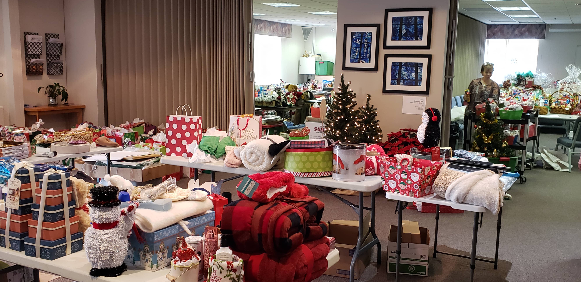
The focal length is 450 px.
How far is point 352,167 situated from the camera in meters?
2.52

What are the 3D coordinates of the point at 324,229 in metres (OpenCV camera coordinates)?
(0.13, 0.33, 1.71)

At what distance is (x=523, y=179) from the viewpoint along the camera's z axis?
5.98 metres

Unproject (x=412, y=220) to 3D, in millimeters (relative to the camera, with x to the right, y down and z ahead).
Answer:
(1159, 754, 4314)

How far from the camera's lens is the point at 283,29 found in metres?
13.5

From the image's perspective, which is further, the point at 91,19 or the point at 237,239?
the point at 91,19

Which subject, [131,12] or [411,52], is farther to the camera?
[131,12]

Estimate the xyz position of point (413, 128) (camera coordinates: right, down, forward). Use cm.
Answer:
(145, -15, 538)

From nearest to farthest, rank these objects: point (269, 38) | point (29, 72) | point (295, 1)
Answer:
point (29, 72) < point (295, 1) < point (269, 38)

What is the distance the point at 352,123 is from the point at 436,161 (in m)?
2.61

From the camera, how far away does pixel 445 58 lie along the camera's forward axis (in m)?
5.15

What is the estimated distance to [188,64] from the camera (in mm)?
6506

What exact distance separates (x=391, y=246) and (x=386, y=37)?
297cm

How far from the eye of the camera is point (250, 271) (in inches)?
59.4

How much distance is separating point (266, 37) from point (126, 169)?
28.4ft

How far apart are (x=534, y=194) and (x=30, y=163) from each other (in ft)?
17.5

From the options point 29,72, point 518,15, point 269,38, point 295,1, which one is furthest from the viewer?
point 269,38

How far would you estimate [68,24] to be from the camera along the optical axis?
7.09 metres

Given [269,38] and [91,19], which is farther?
[269,38]

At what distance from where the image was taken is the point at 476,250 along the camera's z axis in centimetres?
305

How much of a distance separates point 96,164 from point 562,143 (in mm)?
6649

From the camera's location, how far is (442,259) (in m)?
3.43

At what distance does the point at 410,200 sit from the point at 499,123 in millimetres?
3843
